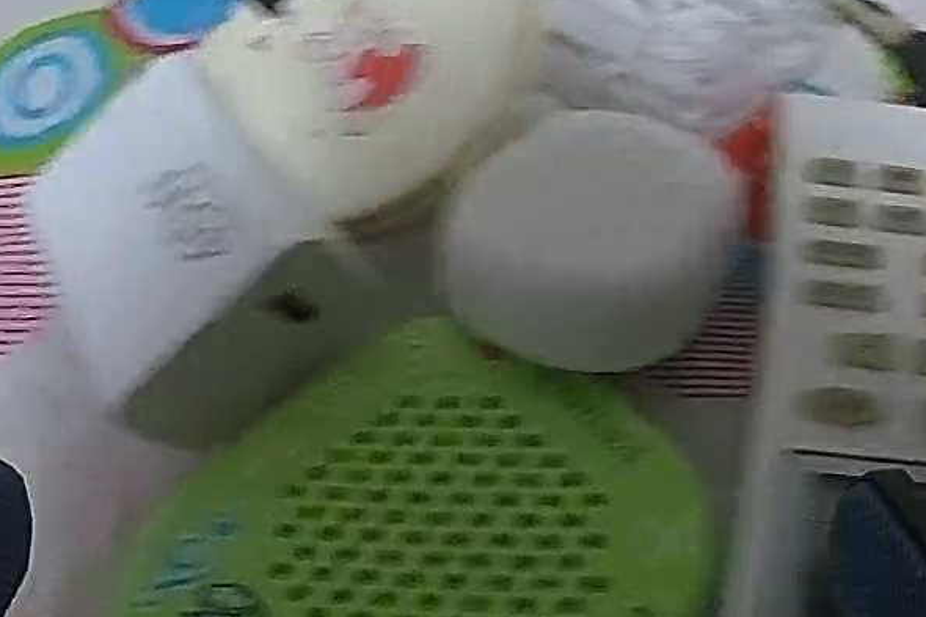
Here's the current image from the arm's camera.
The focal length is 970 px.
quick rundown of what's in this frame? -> A blurry close-up of a cluttered surface with a green perforated paddle-shaped item, a white round object, a white box, a cream round item with a red mark and a white panel with grey buttons.
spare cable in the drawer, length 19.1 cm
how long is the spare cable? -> The spare cable is 19.1 cm long.
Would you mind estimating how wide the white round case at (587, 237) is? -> The white round case at (587, 237) measures 4.9 centimeters across.
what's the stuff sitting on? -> a cloth or mat with colorful circles and red stripes
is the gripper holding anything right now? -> doesn't look like it
